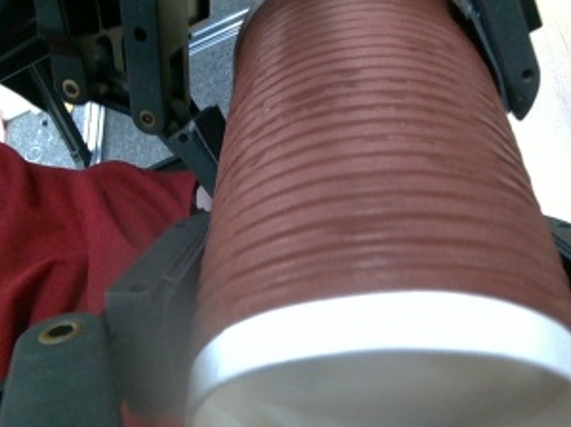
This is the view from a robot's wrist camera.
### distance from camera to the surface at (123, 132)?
The depth is 137.6 cm.

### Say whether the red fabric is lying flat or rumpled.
The red fabric is rumpled, with visible folds.

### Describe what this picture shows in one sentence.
A ribbed reddish-brown cylinder with a white rim is seen up close between dark gripper parts, with red fabric on the left and a grey floor behind.

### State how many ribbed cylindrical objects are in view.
Just one.

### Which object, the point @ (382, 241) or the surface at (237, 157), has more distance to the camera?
The surface at (237, 157) sits farther back.

